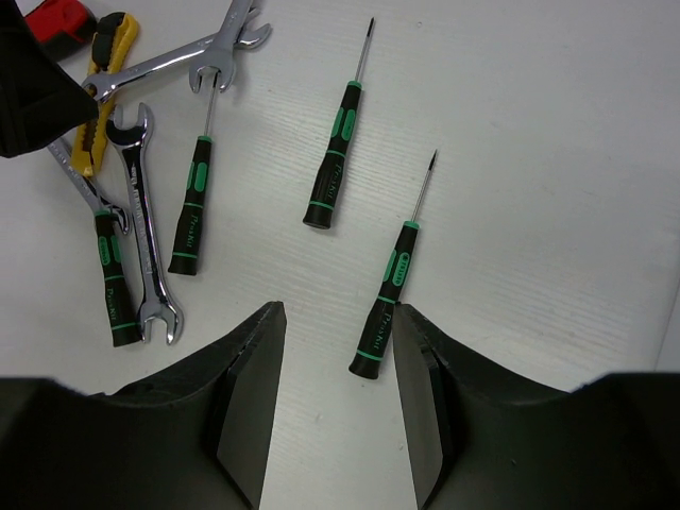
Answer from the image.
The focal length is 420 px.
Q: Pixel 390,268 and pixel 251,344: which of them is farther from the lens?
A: Pixel 390,268 is the more distant one.
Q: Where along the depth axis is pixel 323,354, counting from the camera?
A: Roughly 26.7 centimetres.
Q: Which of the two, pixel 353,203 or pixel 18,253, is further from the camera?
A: Pixel 18,253.
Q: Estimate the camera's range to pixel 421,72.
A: About 27.0 centimetres from the camera.
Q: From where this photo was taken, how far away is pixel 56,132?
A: The depth is 25.9 centimetres.
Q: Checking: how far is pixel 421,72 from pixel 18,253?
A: Roughly 33.2 centimetres.
